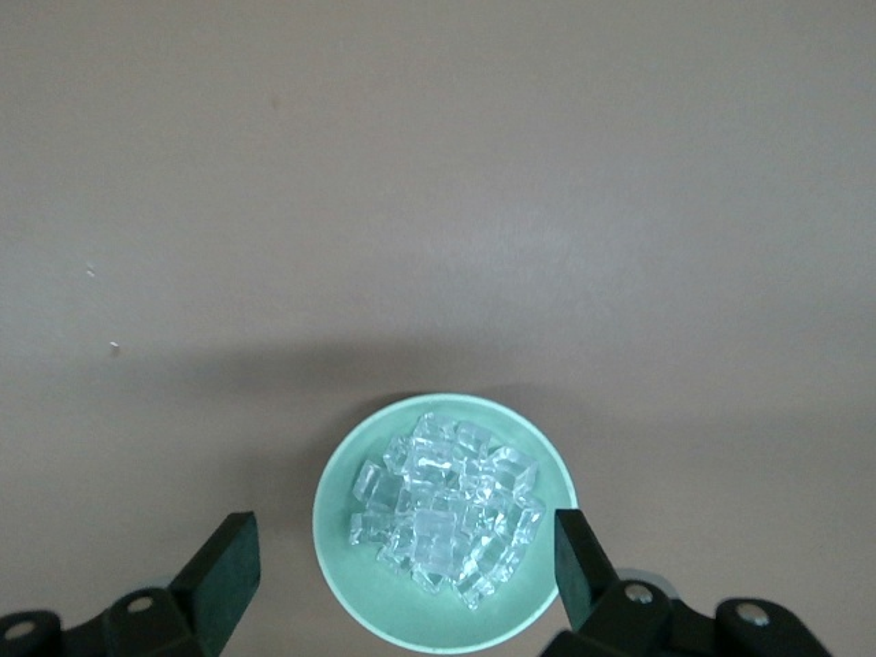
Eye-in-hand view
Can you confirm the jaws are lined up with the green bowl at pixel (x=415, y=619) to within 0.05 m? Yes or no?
No

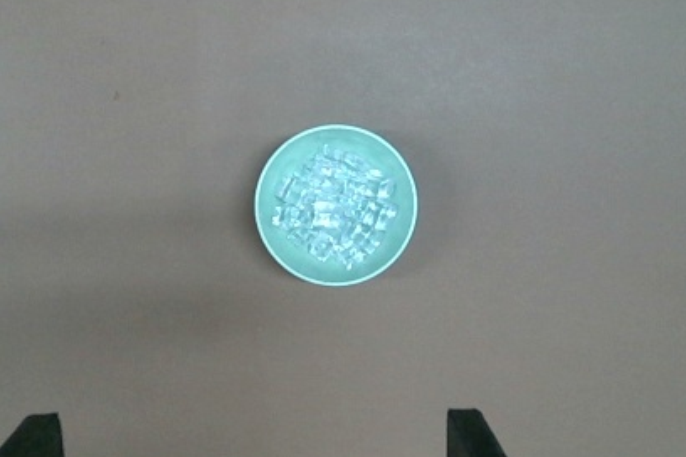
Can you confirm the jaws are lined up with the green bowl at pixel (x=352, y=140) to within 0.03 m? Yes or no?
No

